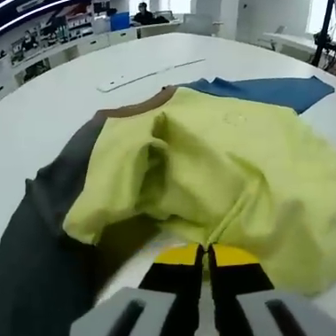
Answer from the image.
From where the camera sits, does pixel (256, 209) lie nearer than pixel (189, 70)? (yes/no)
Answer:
yes
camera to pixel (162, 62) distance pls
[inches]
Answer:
16.8 inches
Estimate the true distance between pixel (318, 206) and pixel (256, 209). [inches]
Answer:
1.9 inches
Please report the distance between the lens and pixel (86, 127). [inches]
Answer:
8.5 inches
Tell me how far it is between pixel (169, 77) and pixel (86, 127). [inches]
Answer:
8.3 inches
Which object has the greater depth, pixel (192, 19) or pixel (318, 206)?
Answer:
pixel (192, 19)
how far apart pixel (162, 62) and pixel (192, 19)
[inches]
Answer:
102.1 inches
